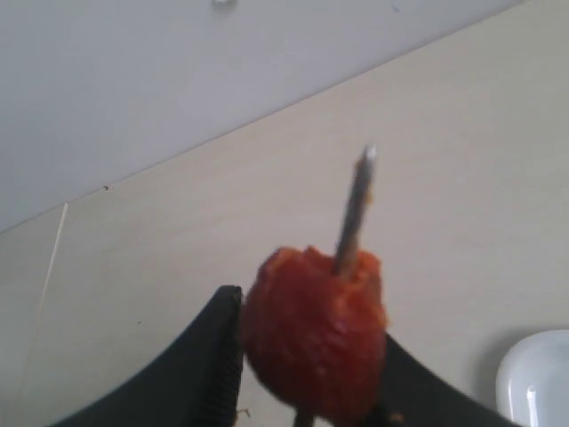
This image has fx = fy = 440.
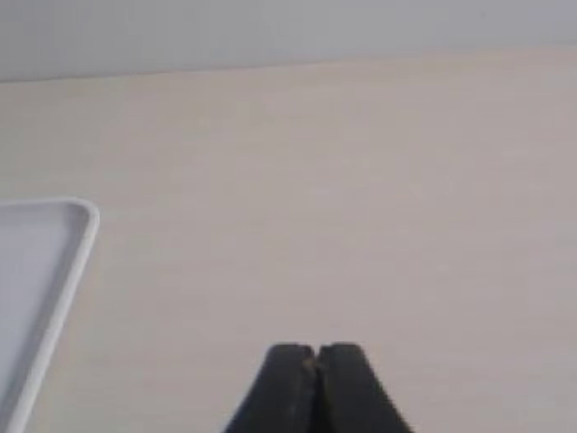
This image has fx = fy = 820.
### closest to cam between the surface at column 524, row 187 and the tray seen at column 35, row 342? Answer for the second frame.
The tray seen at column 35, row 342

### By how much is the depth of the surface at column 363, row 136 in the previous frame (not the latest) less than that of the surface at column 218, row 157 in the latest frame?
21.2 cm

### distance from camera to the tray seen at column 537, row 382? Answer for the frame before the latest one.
22.2 cm

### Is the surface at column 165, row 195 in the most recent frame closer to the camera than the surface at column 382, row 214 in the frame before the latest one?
No

